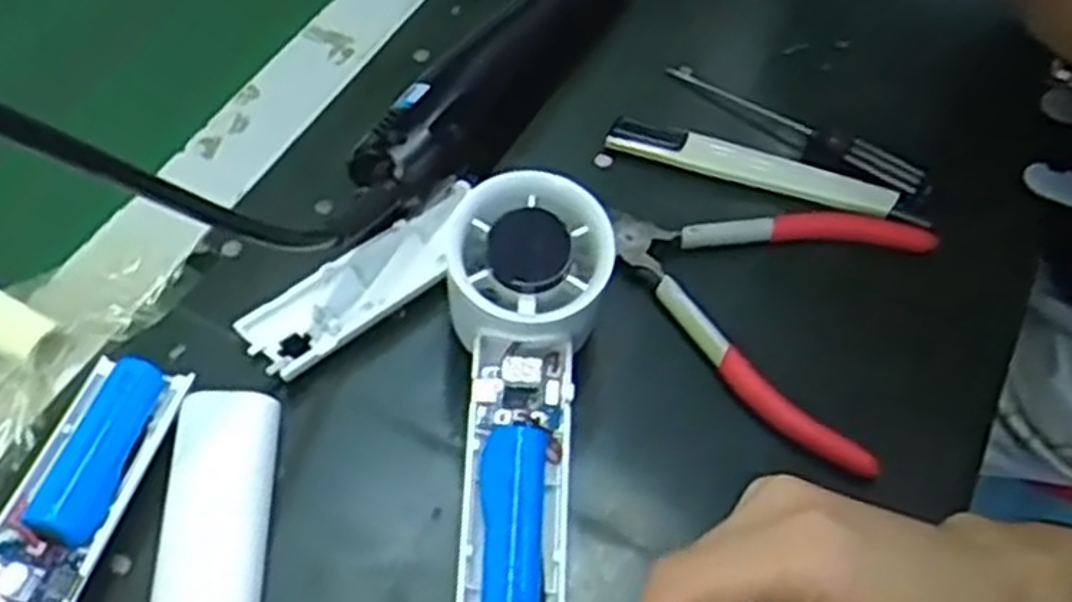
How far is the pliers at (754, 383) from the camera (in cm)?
40.1
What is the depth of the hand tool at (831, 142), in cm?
46.0
